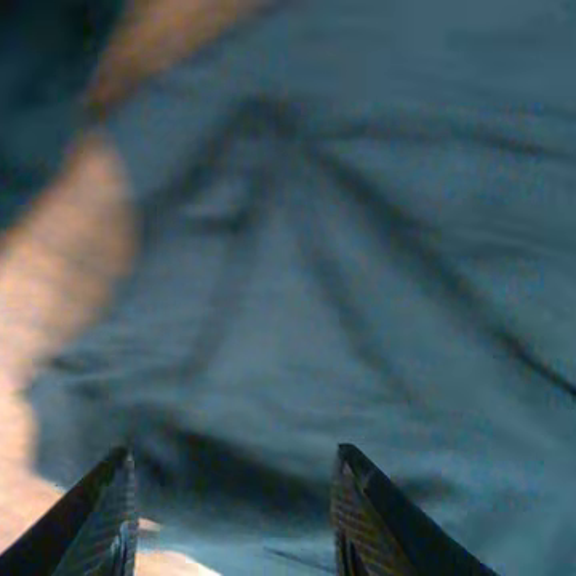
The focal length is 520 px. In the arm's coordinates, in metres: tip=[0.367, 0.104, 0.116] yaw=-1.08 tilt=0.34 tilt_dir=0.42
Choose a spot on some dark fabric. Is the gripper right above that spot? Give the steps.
Dark fabric: pixel (434, 287)
Going straight down, the gripper lands at: (229, 333)
Gap right in the picture ~ 0.088 m
Gap up in the picture ~ 0.021 m
Picture right, in the arm's axes = (cos(yaw), sin(yaw)) = (cos(-1.08), sin(-1.08)) = (0.471, -0.882)
Picture up, in the arm's axes = (-sin(yaw), cos(yaw)) = (0.882, 0.471)
Move = gap right * picture right + gap up * picture up = 0.088 * (0.471, -0.882) + 0.021 * (0.882, 0.471) = (0.060, -0.068) m
Target = tip + move = (0.367, 0.104) + (0.060, -0.068) = (0.427, 0.036) m
Distance to move = sqrt(0.060**2 + (-0.068)**2) = 0.091 m
Lined up (within 0.02 m)? 0.091 >= 0.02, so no
